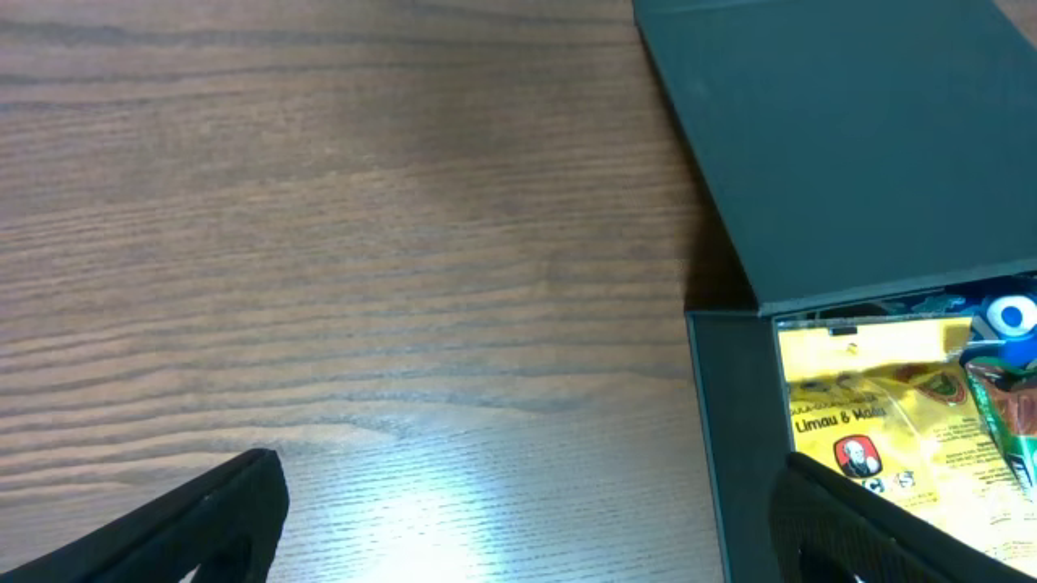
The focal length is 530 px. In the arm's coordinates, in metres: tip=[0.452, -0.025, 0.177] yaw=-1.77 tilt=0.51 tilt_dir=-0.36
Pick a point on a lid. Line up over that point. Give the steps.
Lid: at (854, 102)
Spot straight below the gripper: (489, 371)
Error right in the image ≈ 0.175 m
Error up in the image ≈ 0.136 m
Image right, in the arm's axes = (cos(yaw), sin(yaw)) = (cos(-1.77), sin(-1.77)) = (-0.198, -0.980)
Image up, in the arm's axes = (-sin(yaw), cos(yaw)) = (0.980, -0.198)
Move = error right · image right + error up · image up = 0.175 · (-0.198, -0.980) + 0.136 · (0.980, -0.198) = (0.099, -0.198) m
Goal = tip + move = (0.452, -0.025) + (0.099, -0.198) = (0.551, -0.223) m
Length of the move = √(0.099² + (-0.198)²) = 0.221 m
Lined up before moving (within 0.02 m)? 0.221 ≥ 0.02, so no
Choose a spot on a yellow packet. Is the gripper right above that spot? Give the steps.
Yellow packet: at (887, 423)
Spot straight below the gripper: (489, 371)
Error right in the image ≈ 0.165 m
Error up in the image ≈ -0.014 m
Image right, in the arm's axes = (cos(yaw), sin(yaw)) = (cos(-1.77), sin(-1.77)) = (-0.198, -0.980)
Image up, in the arm's axes = (-sin(yaw), cos(yaw)) = (0.980, -0.198)
Move = error right · image right + error up · image up = 0.165 · (-0.198, -0.980) + (-0.014) · (0.980, -0.198) = (-0.046, -0.159) m
Goal = tip + move = (0.452, -0.025) + (-0.046, -0.159) = (0.406, -0.184) m
Length of the move = √((-0.046)² + (-0.159)²) = 0.166 m
Lined up (within 0.02 m)? 0.166 ≥ 0.02, so no
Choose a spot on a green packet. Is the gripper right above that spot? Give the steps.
Green packet: at (1002, 386)
Spot straight below the gripper: (489, 371)
Error right in the image ≈ 0.218 m
Error up in the image ≈ 0.002 m
Image right, in the arm's axes = (cos(yaw), sin(yaw)) = (cos(-1.77), sin(-1.77)) = (-0.198, -0.980)
Image up, in the arm's axes = (-sin(yaw), cos(yaw)) = (0.980, -0.198)
Move = error right · image right + error up · image up = 0.218 · (-0.198, -0.980) + 0.002 · (0.980, -0.198) = (-0.041, -0.214) m
Goal = tip + move = (0.452, -0.025) + (-0.041, -0.214) = (0.411, -0.239) m
Length of the move = √((-0.041)² + (-0.214)²) = 0.218 m
Lined up (within 0.02 m)? 0.218 ≥ 0.02, so no
